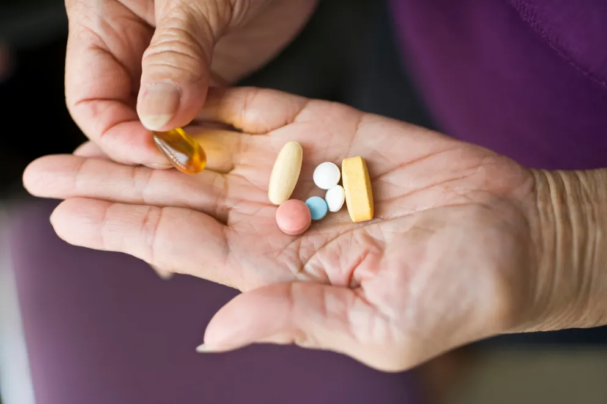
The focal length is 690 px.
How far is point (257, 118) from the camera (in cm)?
22.4
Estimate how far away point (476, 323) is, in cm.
17.6
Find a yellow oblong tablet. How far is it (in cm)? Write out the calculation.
Position in the image: (357, 189)
Edges: (352, 157), (362, 221)
Apparent size = √((362 - 352)² + (221 - 157)²) = 65 px
Physical size ≈ 1.9 cm
Depth = focal length · physical size / apparent size = 690 · 1.9 / 65 = 20.2 cm
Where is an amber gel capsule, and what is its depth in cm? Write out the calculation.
Position in the image: (181, 150)
Edges: (154, 132), (203, 168)
Apparent size = √((203 - 154)² + (168 - 132)²) = 61 px
Physical size ≈ 1.8 cm
Depth = focal length · physical size / apparent size = 690 · 1.8 / 61 = 20.4 cm
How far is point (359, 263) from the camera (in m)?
0.19
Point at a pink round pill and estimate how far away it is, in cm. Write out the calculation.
Position in the image: (293, 217)
Edges: (286, 201), (301, 233)
Apparent size = √((301 - 286)² + (233 - 201)²) = 35 px
Physical size ≈ 1.0 cm
Depth = focal length · physical size / apparent size = 690 · 1.0 / 35 = 19.7 cm
